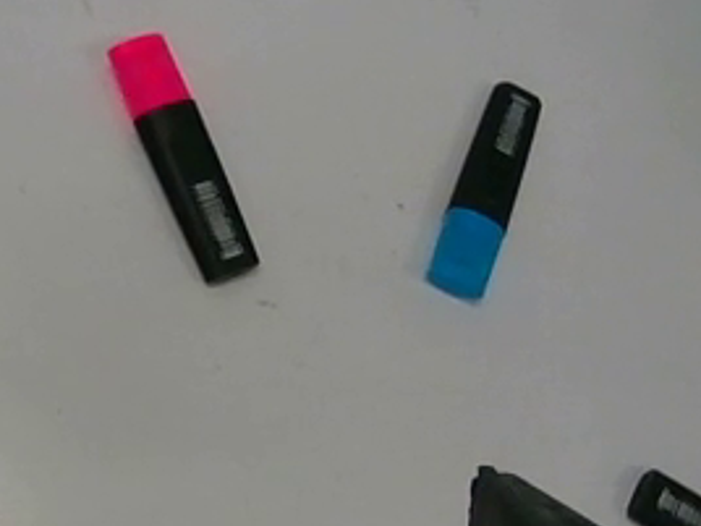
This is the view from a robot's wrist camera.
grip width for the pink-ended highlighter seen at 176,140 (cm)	2.5
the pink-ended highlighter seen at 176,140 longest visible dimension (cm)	10.4
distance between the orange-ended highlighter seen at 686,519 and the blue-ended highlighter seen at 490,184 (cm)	16.1
